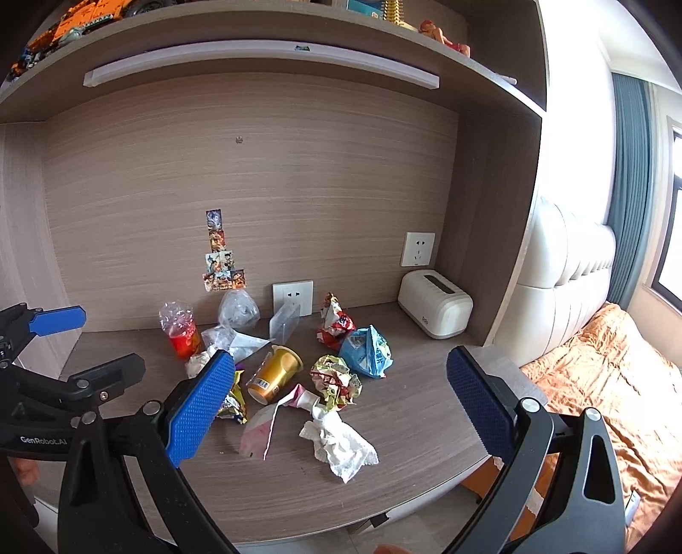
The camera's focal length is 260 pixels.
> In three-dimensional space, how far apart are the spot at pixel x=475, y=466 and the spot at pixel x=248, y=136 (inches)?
25.8
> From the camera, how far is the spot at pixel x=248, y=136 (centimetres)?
38.7
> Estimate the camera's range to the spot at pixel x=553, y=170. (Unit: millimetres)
644
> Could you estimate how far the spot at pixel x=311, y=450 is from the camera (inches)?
11.9
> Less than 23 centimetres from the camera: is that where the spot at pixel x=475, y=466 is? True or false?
false
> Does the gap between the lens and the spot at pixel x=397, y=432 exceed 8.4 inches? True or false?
true
